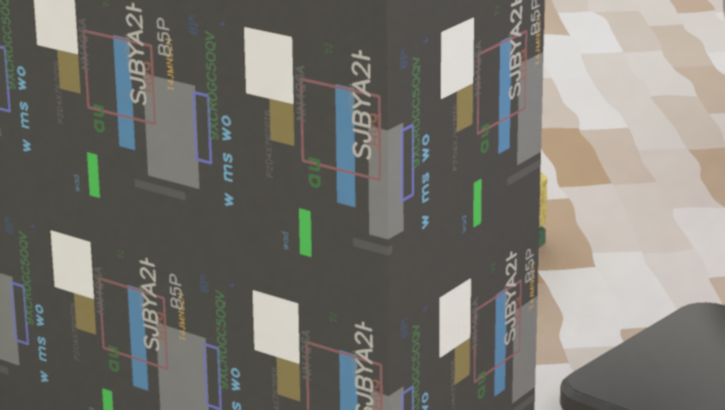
The point at (464,403) and the point at (550,129) differ in depth, and the closer of them is the point at (464,403).
Between the point at (628,136) and the point at (221,114), the one that comes first in depth is the point at (221,114).
Looking at the point at (256,33) and the point at (545,375), the camera sits closer to the point at (256,33).
The straight-line distance between the point at (464,403) and the point at (256,33) is 9.6 centimeters.
The distance between the lens and the point at (327,121) is 40.4 centimeters.
